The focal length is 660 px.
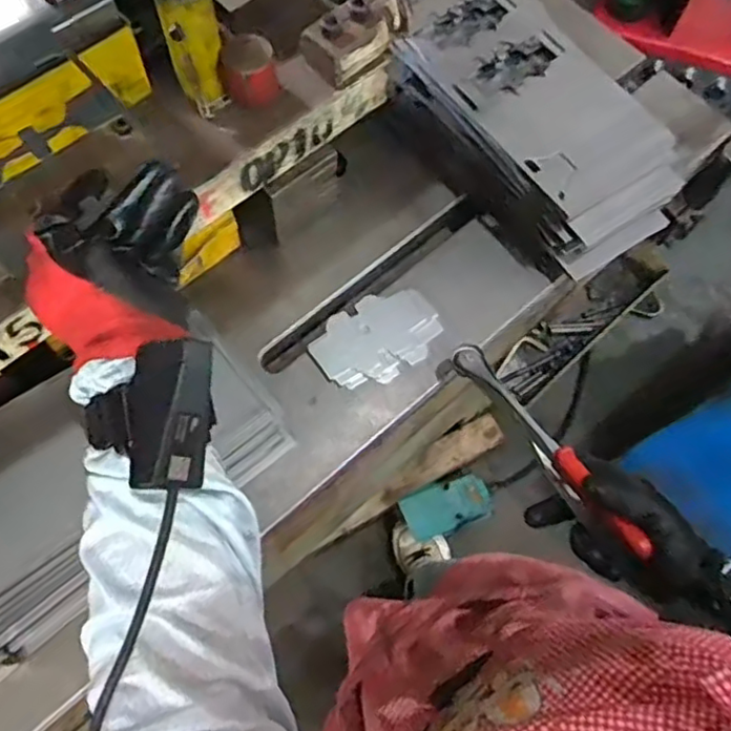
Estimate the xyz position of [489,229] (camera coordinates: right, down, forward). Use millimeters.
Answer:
(124, -135, 654)

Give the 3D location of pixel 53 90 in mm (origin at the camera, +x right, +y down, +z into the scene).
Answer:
(-225, -198, 474)

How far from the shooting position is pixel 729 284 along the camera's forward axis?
1979 millimetres

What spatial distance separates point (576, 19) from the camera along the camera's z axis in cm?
78.7

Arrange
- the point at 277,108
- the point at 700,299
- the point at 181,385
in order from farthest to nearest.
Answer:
the point at 700,299 > the point at 277,108 > the point at 181,385

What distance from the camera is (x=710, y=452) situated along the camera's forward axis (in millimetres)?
1164

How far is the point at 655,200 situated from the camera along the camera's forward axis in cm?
62.8

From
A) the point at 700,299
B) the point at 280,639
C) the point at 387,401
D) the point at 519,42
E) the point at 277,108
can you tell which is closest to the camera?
the point at 277,108

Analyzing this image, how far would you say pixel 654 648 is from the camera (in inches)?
11.07

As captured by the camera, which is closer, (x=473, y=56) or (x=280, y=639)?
(x=473, y=56)

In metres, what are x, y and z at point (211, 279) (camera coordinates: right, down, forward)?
(-0.147, -0.082, 0.629)

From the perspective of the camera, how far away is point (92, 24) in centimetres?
46.7

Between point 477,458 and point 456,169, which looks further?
point 477,458

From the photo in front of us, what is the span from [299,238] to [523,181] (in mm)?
217

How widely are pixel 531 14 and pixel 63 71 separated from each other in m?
0.445

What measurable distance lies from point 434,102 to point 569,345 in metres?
0.410

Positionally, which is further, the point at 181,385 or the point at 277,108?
the point at 277,108

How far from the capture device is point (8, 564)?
485mm

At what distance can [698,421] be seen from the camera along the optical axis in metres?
1.137

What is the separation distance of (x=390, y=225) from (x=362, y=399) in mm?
185

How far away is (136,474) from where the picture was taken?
0.301 metres

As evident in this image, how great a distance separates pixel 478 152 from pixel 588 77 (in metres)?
0.123

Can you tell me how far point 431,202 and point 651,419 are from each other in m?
0.753
